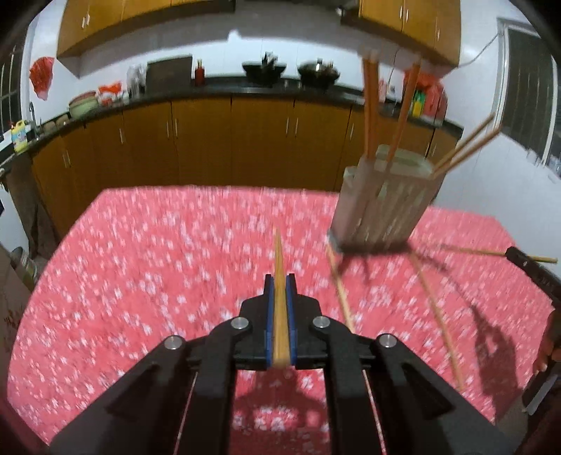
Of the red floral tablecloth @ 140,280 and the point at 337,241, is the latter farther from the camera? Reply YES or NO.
YES
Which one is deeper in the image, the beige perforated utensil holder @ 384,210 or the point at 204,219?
the point at 204,219
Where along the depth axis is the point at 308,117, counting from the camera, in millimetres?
approximately 1218 millimetres
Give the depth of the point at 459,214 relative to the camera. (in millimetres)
approximately 464 millimetres
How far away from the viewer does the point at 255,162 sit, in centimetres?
approximately 138.4 centimetres
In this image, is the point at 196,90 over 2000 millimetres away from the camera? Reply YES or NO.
NO
